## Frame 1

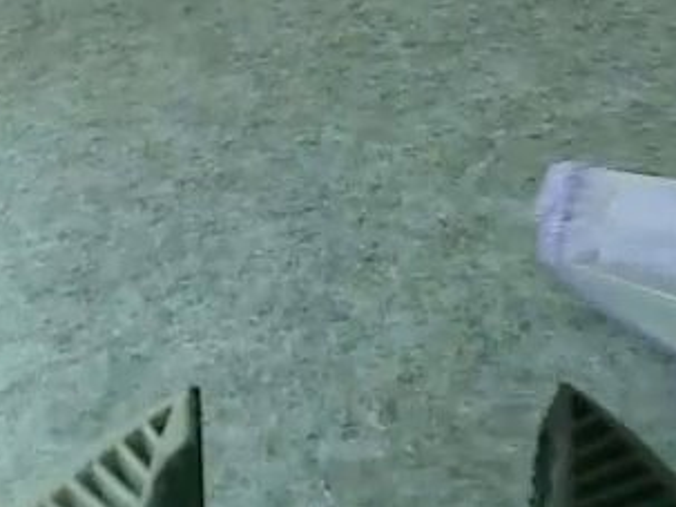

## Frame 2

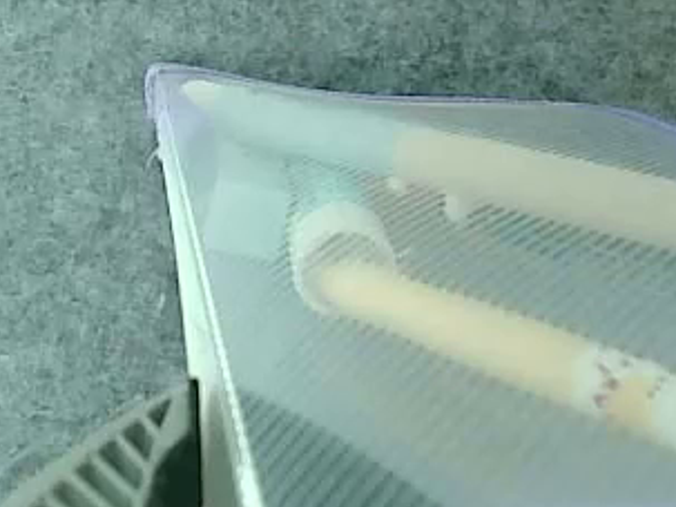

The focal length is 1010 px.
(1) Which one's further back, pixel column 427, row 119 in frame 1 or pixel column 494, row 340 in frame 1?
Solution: Pixel column 427, row 119 in frame 1
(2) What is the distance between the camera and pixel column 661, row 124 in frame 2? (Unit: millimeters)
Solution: About 292 millimeters
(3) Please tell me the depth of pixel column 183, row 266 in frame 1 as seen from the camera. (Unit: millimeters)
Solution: About 352 millimeters
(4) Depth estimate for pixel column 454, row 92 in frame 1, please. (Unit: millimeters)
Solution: About 398 millimeters
